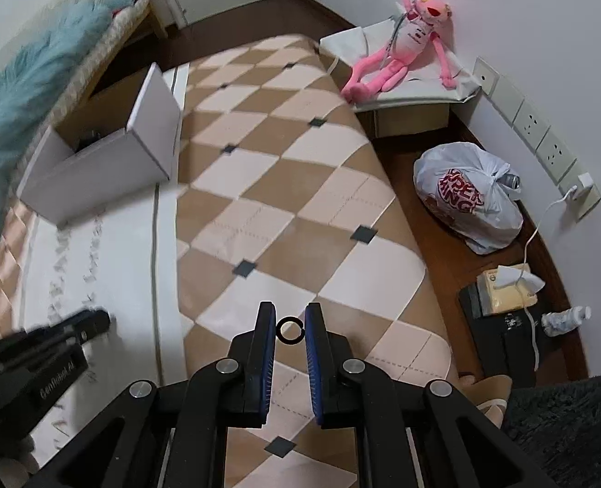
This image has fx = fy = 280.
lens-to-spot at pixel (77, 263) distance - 8.7 in
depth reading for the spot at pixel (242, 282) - 7.4 in
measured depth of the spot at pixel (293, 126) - 9.7 in
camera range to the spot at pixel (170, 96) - 10.3 in
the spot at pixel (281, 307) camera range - 7.0 in
